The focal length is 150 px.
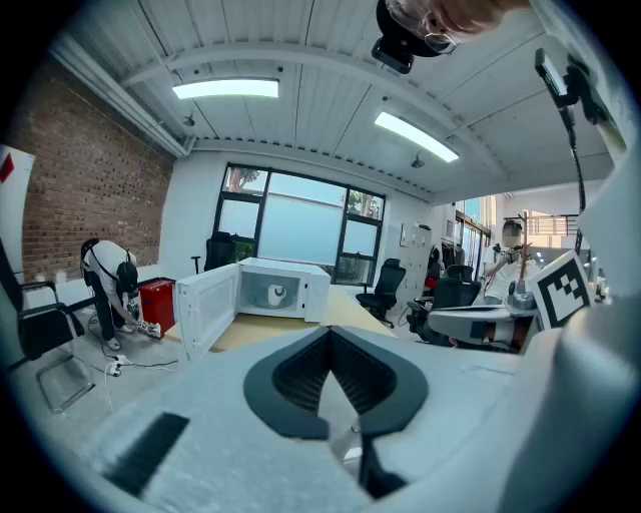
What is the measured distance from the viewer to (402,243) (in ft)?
8.417

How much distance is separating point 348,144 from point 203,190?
273.1 cm

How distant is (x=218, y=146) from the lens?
2167 millimetres

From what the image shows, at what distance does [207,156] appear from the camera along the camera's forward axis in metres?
2.246

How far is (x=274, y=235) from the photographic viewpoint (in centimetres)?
282.8

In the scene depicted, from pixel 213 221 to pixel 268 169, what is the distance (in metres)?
1.469

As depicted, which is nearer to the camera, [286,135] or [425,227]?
[286,135]

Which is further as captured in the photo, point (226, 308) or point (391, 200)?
point (391, 200)

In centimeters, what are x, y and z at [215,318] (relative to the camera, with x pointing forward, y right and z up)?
(45.3, -37.9, -22.4)

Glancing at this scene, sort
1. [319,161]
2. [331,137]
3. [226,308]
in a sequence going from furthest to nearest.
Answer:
[319,161]
[331,137]
[226,308]

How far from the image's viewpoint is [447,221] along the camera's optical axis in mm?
3206

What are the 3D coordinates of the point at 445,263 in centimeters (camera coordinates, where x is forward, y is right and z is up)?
(301.3, 293.1, -17.5)

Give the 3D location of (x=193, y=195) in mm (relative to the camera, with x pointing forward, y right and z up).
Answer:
(2264, -2444, 1144)

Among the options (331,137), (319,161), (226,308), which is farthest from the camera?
(319,161)

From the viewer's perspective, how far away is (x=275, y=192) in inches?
109.04

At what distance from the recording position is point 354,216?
3.053 m

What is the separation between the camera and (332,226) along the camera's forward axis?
301.8cm

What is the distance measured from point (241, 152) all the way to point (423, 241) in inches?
154.49

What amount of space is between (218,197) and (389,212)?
3.417 m

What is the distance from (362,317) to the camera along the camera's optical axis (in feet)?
2.728

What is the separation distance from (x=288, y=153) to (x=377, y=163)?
164.5cm

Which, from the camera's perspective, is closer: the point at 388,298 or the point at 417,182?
the point at 388,298

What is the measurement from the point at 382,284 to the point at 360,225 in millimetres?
1346
